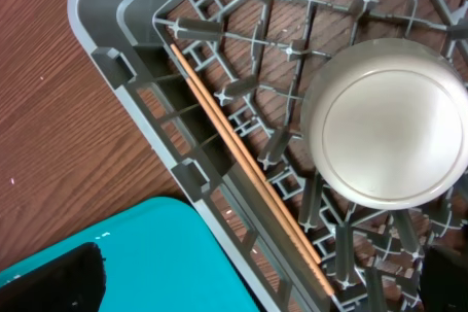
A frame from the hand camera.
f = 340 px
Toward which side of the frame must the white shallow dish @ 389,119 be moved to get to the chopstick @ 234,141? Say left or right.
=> left
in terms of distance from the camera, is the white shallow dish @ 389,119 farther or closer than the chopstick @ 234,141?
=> closer
